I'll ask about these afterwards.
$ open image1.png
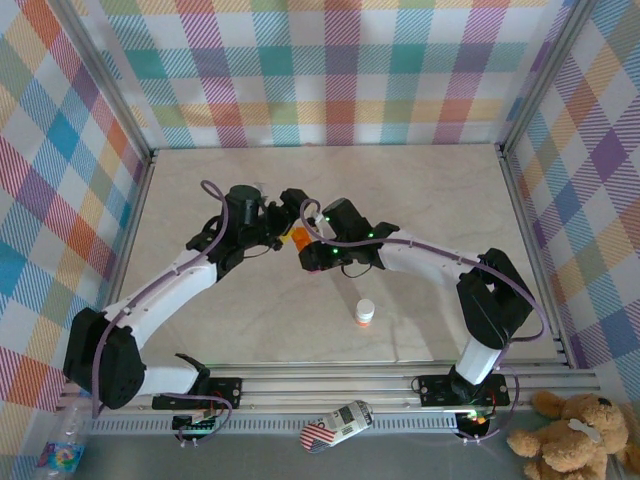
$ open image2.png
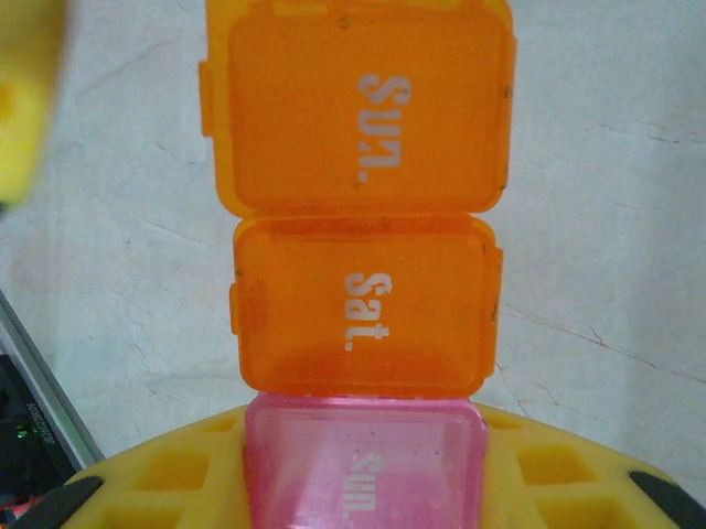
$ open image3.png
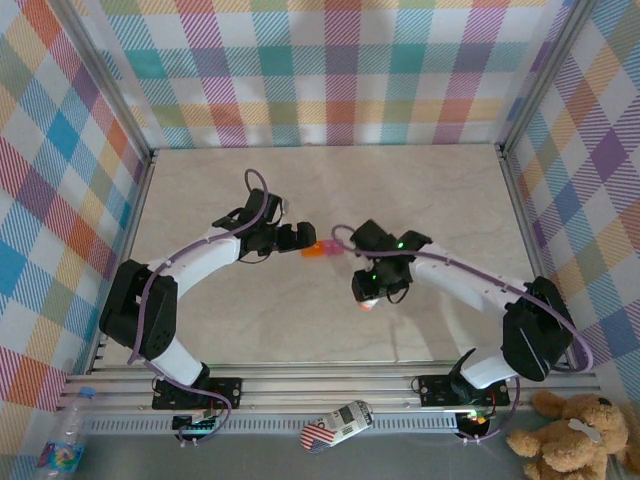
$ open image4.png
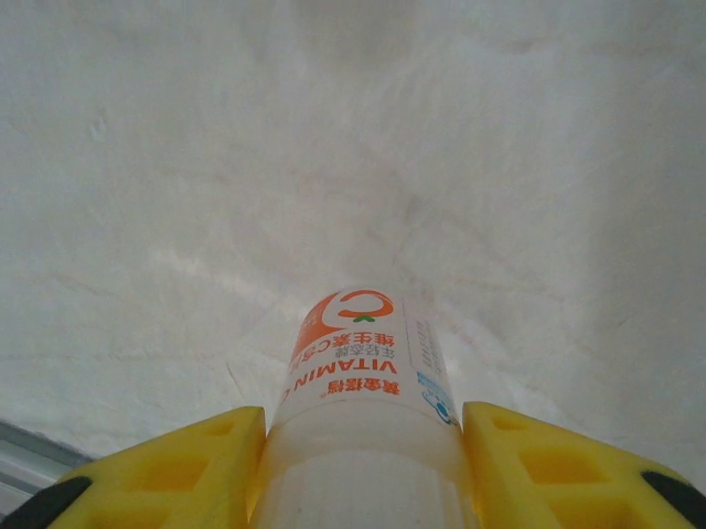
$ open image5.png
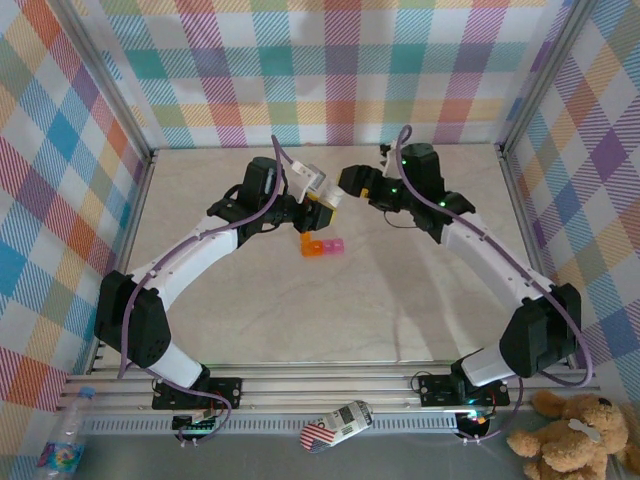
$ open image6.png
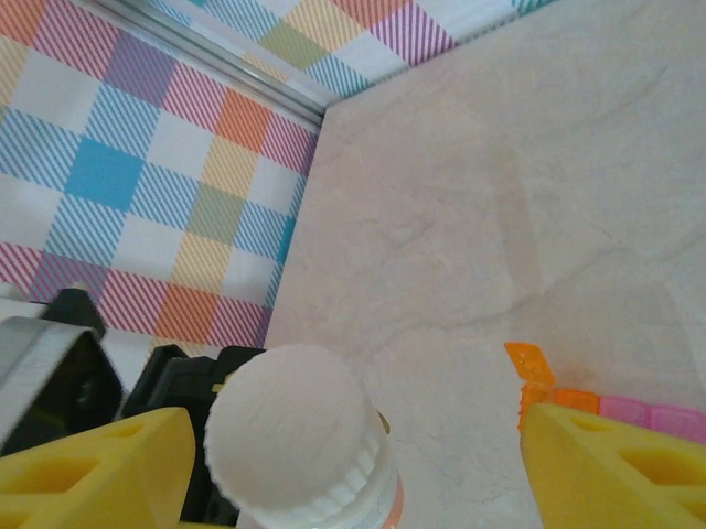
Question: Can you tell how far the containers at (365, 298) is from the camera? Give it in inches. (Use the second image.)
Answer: 2.5 inches.

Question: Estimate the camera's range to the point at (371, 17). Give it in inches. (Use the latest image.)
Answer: 22.1 inches.

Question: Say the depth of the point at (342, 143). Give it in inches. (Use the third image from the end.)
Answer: 6.2 inches.

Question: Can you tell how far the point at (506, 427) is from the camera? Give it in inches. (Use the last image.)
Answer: 14.1 inches.

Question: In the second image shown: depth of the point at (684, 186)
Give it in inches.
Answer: 6.2 inches.

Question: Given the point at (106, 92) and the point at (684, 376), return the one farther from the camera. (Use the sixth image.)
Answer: The point at (106, 92).

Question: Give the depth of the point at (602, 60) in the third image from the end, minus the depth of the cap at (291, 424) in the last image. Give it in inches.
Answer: 1.4 inches.

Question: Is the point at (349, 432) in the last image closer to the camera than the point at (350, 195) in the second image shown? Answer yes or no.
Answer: No.

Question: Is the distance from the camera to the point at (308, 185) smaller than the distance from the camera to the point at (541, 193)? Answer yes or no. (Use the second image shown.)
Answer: Yes.

